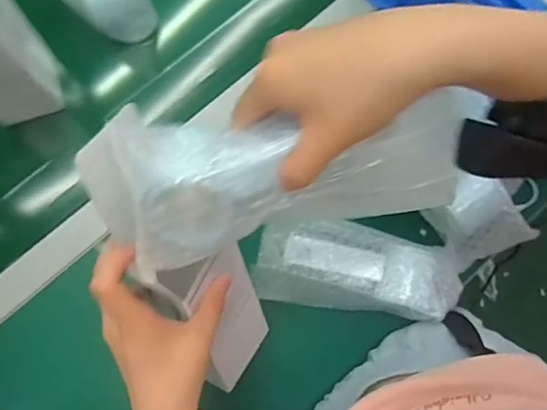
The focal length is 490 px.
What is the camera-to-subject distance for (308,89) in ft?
0.769

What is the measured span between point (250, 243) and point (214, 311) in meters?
0.158

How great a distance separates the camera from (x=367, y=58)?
221 millimetres

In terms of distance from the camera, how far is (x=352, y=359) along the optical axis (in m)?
0.515

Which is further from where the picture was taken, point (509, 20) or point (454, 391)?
point (454, 391)

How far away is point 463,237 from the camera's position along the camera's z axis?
49.3cm

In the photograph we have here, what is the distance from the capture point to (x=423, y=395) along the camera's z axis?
321 millimetres

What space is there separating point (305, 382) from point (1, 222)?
595mm

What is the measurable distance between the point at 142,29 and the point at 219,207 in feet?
1.171

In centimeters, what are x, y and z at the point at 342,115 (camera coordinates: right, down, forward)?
(3.3, -4.3, 23.4)

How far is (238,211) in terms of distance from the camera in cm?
28.4

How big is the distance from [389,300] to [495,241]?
0.409 ft

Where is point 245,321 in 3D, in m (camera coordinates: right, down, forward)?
(-0.025, 0.102, 0.428)

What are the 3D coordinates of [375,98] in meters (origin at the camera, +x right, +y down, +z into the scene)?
(0.046, -0.049, 0.225)

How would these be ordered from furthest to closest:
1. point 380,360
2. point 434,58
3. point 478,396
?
1. point 380,360
2. point 478,396
3. point 434,58

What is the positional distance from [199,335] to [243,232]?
9.1 centimetres

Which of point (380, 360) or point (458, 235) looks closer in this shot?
point (380, 360)

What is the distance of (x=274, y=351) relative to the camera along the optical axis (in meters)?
0.519

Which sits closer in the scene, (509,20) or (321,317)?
(509,20)

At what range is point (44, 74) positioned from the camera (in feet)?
1.745

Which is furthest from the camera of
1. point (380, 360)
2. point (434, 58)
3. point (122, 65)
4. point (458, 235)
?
point (122, 65)

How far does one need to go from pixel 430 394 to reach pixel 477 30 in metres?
0.223

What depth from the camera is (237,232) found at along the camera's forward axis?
0.296 metres
